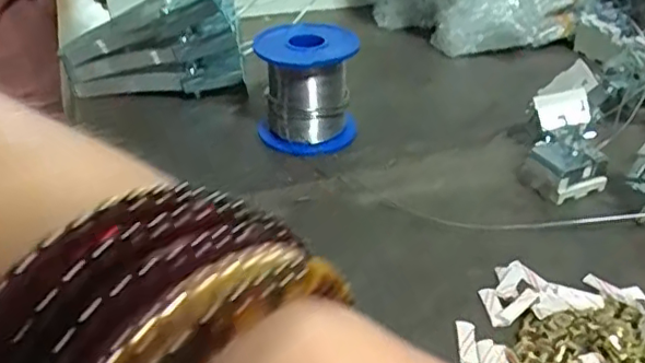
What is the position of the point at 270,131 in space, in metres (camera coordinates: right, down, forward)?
(-0.034, -0.033, 0.420)

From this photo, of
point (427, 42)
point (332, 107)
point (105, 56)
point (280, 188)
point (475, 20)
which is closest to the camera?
point (280, 188)

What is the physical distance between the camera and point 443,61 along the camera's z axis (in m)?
0.539

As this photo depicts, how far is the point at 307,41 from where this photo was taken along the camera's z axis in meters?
0.409

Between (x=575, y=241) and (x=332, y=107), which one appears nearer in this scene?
(x=575, y=241)

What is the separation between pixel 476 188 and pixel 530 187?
0.031 meters

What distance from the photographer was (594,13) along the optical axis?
1.794 ft

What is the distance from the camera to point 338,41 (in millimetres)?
404

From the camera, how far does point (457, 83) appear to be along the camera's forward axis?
1.629 ft

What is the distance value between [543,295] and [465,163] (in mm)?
130

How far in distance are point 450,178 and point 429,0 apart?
0.775 ft

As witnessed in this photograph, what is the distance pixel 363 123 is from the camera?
1.442ft

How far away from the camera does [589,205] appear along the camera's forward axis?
359mm

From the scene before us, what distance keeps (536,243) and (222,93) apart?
9.96 inches

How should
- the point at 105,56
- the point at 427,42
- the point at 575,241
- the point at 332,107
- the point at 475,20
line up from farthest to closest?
the point at 427,42 > the point at 475,20 > the point at 105,56 > the point at 332,107 > the point at 575,241

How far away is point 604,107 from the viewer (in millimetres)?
421

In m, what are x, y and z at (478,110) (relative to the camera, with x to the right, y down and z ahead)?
(0.112, -0.051, 0.455)

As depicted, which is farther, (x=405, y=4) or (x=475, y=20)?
(x=405, y=4)

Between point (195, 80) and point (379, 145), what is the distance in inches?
5.91

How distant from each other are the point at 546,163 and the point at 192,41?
256mm

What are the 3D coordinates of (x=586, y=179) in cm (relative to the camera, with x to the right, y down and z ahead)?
(14.9, -0.1, 35.8)

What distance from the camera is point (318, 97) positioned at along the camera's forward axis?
403mm

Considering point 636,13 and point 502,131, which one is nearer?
point 502,131
